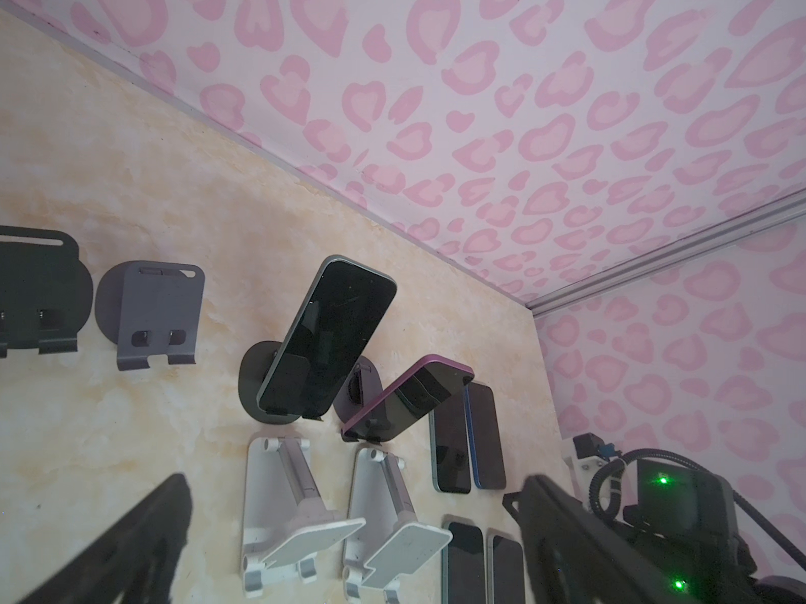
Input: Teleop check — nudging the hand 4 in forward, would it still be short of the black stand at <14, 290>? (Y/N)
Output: Y
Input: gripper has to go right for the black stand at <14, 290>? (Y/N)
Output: N
